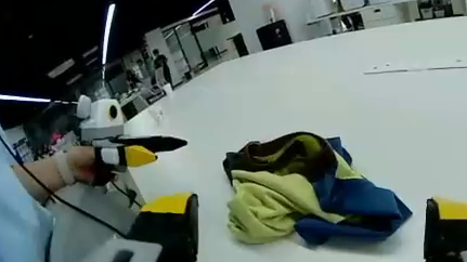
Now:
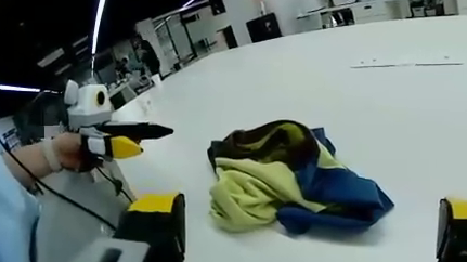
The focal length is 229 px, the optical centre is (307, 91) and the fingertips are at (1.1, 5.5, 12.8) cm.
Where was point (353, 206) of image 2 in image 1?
[372, 216]
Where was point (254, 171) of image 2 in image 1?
[271, 184]
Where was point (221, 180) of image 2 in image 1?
[238, 193]
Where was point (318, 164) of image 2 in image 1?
[335, 175]
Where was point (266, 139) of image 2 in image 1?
[282, 151]
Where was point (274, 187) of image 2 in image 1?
[292, 199]
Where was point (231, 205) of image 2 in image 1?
[249, 218]
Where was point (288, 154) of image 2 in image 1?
[306, 166]
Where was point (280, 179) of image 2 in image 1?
[298, 191]
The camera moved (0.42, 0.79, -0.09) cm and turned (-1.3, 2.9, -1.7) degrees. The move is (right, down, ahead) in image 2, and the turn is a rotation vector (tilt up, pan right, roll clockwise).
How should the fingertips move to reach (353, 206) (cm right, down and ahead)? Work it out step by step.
Match in image 1: (372, 216)
Lens distortion: too large to triangulate
Depth by eye: about 20.0 cm
Right of the camera: about 4.5 cm
Down from the camera: about 11.1 cm
From the fingertips = (right, down, depth) - fingertips = (4.5, 11.1, 20.0) - (1.1, 5.5, 12.8) = (3.4, 5.6, 7.2) cm
Between the fingers? no
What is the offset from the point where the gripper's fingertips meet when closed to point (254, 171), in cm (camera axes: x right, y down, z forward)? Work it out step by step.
Match in image 1: (271, 184)
Lens distortion: small
Corrected for the turn = (271, 184) rotated by (1.3, -2.9, 1.7) degrees = (257, 178)
Parallax in y = 178 - 171 = 7 px, too small to triangulate
Depth by eye: about 25.1 cm
Right of the camera: about -6.3 cm
Down from the camera: about 9.3 cm
From the fingertips = (right, down, depth) - fingertips = (-6.3, 9.3, 25.1) - (1.1, 5.5, 12.8) = (-7.4, 3.8, 12.3) cm
Between the fingers? no
